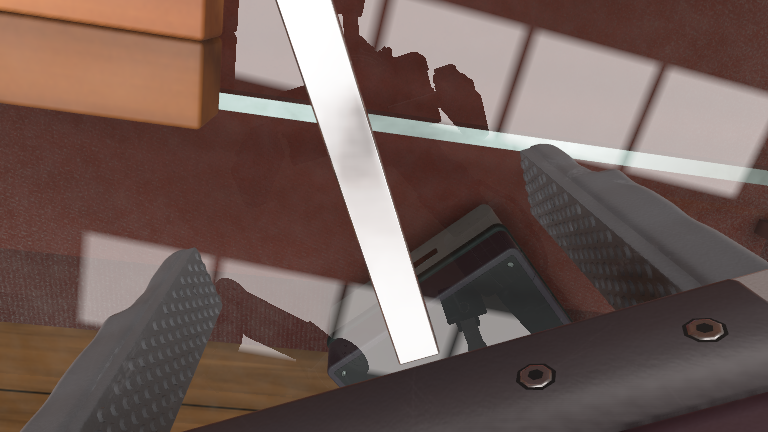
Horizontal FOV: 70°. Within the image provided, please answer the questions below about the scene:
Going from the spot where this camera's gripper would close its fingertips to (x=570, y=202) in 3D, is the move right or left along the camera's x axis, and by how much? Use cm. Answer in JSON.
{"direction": "right", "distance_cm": 5.3}

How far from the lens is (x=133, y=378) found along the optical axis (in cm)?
12.5

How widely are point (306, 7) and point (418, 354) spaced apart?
0.521ft

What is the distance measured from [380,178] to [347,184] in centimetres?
1.4

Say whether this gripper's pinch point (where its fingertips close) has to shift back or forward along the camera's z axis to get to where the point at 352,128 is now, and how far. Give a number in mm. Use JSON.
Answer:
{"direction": "forward", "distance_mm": 32}

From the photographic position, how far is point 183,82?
0.608ft

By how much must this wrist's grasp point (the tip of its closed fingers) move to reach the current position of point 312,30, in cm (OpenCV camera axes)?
(-2.0, -7.4, 1.8)

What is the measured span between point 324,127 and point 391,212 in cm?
4.5

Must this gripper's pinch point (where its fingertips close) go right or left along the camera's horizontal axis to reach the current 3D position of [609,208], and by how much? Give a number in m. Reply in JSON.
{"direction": "right", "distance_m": 0.057}

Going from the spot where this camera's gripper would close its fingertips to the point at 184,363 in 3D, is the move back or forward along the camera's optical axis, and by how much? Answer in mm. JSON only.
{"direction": "back", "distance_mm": 34}

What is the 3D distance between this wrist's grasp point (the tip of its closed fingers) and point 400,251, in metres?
0.06

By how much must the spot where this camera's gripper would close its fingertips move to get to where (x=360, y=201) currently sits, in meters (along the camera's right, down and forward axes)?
(-0.004, -0.011, 0.043)

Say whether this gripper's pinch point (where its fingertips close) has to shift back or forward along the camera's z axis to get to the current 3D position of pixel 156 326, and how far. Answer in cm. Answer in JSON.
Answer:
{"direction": "back", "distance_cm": 4.3}

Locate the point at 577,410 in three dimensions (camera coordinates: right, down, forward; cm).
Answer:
(2.1, 2.1, 6.0)

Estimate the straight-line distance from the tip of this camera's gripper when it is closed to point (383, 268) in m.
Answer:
0.06

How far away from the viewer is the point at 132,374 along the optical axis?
0.416ft

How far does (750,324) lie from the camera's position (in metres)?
0.06

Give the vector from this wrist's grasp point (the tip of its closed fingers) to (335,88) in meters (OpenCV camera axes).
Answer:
(-0.012, -0.054, 0.026)

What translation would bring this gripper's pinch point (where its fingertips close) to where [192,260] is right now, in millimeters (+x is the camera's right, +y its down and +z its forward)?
(-56, 9, -8)

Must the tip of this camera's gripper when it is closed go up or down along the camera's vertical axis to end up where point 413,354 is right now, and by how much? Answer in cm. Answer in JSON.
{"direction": "down", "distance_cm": 6.0}
